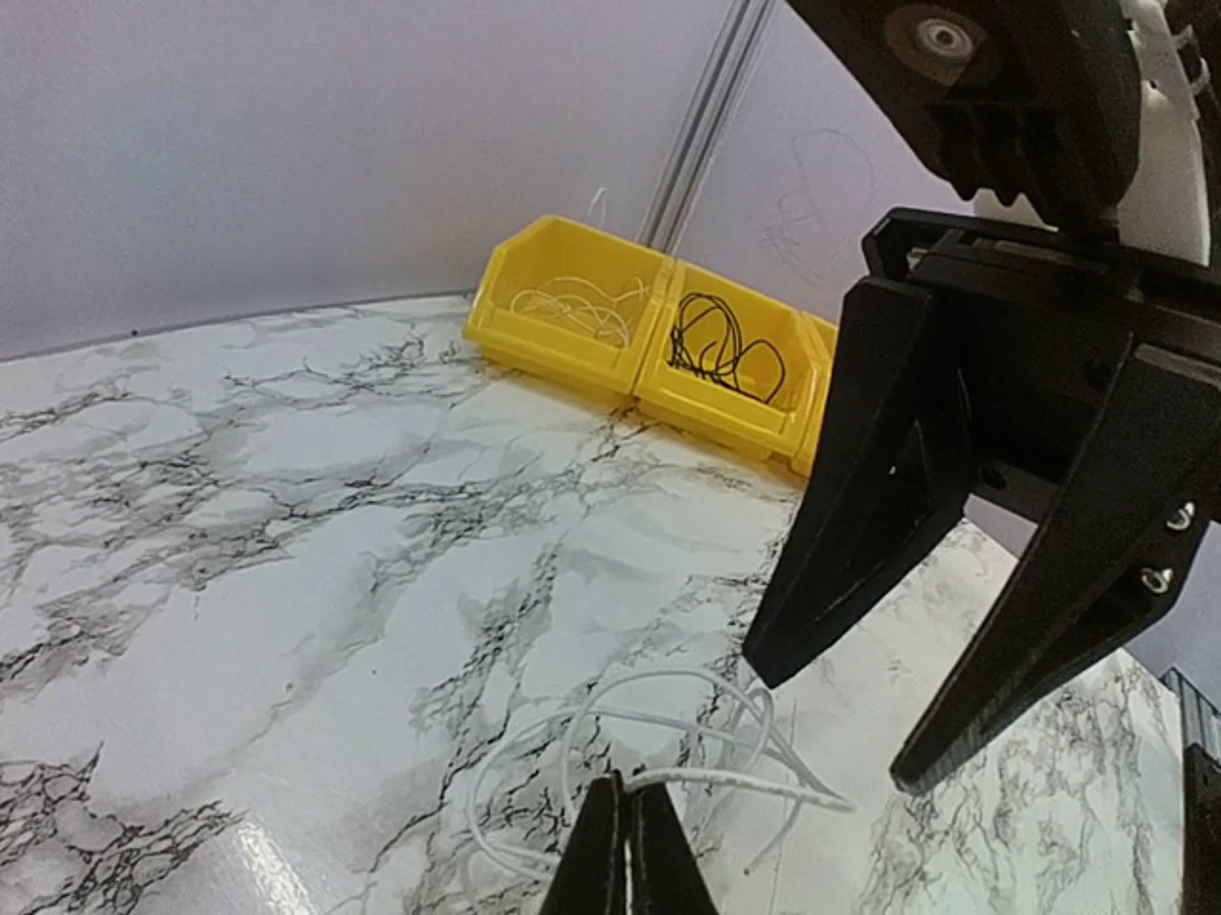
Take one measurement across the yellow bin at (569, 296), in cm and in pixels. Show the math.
Physical size ≈ 12.1 cm
Edge pixels: (485, 272), (651, 333)
Size in the image = √((651 − 485)² + (333 − 272)²) = 177 px
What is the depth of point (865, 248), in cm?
13.5
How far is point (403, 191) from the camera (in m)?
0.457
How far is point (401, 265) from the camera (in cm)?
50.3
